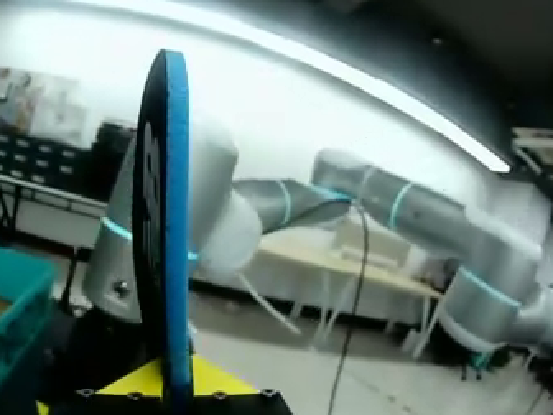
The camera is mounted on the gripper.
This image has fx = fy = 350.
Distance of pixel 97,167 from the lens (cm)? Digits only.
246
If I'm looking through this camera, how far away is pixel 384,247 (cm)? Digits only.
383
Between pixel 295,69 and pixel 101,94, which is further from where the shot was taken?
pixel 295,69
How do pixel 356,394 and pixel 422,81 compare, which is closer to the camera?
pixel 356,394
